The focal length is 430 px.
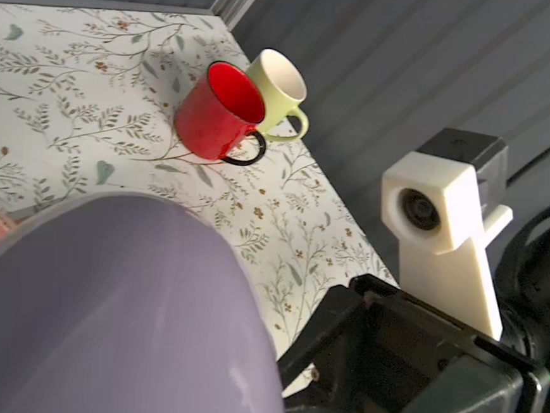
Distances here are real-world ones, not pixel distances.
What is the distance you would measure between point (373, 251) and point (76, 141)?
0.50 meters

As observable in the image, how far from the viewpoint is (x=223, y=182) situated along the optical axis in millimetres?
559

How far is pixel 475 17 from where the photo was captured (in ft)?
1.97

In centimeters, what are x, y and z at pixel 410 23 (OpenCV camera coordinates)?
(20.7, -26.1, 64.7)

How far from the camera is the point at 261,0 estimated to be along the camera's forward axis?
0.77 m

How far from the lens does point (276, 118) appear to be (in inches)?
23.41

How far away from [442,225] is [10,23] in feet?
1.58

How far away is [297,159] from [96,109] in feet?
1.11

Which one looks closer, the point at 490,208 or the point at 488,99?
the point at 490,208

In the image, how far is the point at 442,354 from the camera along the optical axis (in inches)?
7.37

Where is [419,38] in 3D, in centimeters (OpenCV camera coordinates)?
(22.1, -23.8, 64.6)

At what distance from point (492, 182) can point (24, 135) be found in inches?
15.64

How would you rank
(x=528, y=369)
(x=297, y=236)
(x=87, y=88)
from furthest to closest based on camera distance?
(x=297, y=236)
(x=87, y=88)
(x=528, y=369)

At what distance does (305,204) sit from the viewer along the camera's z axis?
2.178 feet

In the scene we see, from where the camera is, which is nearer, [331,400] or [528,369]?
[528,369]

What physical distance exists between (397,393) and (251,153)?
45.7cm

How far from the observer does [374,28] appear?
67.7cm

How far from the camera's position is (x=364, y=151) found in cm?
74.5

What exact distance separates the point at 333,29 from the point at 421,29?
0.475 feet

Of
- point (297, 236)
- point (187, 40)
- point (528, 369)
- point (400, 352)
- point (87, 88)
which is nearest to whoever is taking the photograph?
point (528, 369)

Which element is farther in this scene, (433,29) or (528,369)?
(433,29)

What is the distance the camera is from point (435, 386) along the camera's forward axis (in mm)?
166

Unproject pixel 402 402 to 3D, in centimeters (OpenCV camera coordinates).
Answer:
(6.3, 8.9, 20.9)
